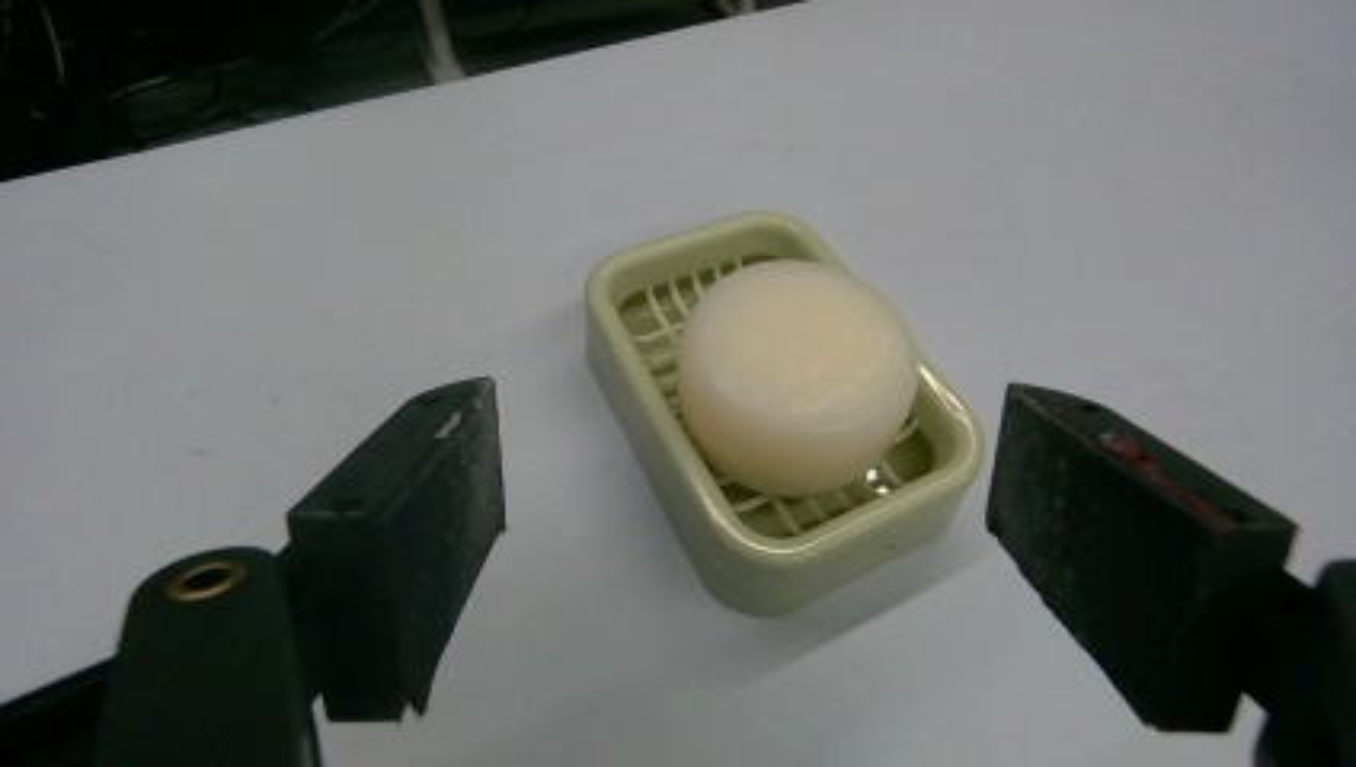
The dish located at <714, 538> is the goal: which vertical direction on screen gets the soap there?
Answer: Down.
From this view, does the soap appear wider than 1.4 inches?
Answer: Yes.
